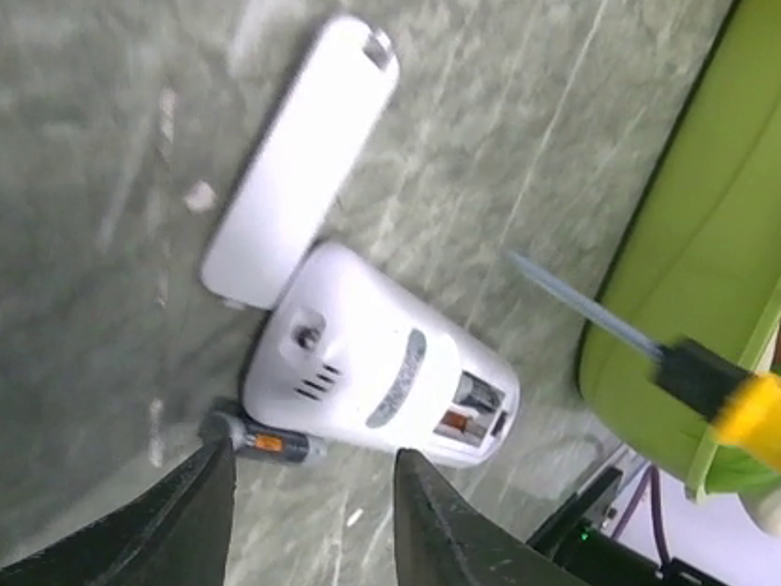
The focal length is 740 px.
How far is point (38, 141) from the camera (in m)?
0.111
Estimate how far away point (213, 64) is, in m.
0.130
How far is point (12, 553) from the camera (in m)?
0.140
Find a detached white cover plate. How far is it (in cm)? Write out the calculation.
Pixel: (342, 87)
Endpoints: (229, 298), (374, 29)
Size in pixels = √((374 - 229)² + (298 - 29)²) = 306 px
Actual size ≈ 6.1 cm
Distance from the camera = focal length · actual size / size in pixels = 740 · 6.1 / 306 = 14.8 cm
